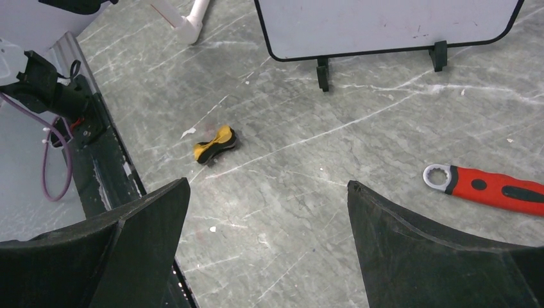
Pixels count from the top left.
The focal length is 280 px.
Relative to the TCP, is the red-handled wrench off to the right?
yes
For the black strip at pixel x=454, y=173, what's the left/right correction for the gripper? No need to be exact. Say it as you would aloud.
right eight inches
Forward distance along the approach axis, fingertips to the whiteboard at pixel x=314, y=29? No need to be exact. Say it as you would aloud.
eleven inches
